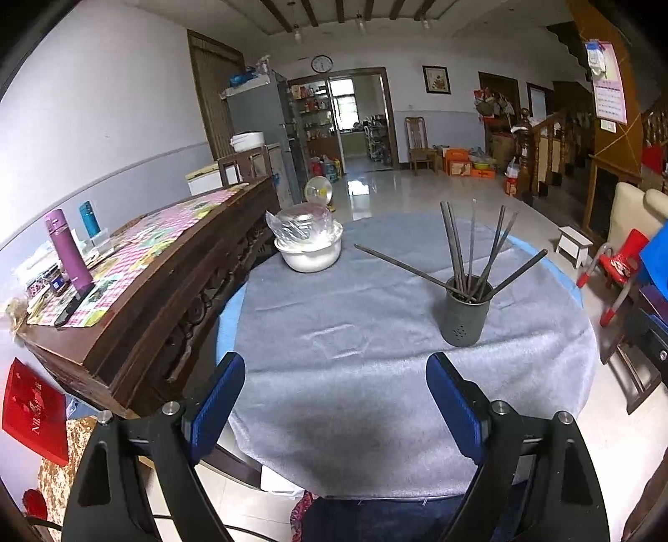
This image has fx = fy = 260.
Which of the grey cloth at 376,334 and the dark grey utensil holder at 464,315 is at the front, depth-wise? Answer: the dark grey utensil holder
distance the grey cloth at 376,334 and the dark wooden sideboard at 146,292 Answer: 41.6 centimeters
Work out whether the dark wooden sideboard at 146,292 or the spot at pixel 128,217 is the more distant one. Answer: the spot at pixel 128,217
